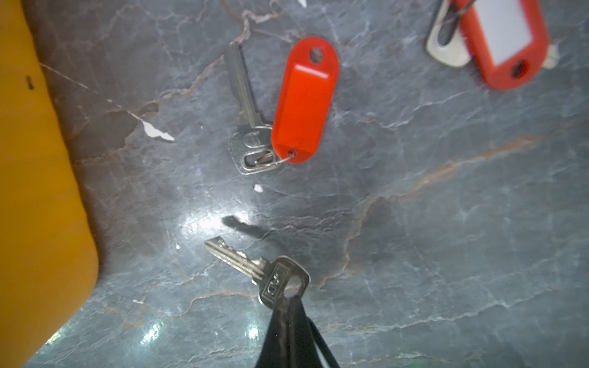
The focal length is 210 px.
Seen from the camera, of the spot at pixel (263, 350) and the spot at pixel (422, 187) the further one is the spot at pixel (422, 187).
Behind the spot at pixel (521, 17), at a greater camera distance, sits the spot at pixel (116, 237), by 1.6 in.
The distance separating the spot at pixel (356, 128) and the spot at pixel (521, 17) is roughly 2.7 in.
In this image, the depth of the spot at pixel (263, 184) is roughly 4.1 in.
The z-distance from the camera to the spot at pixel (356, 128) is 3.8 in.
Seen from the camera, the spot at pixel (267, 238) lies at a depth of 4.5 in.
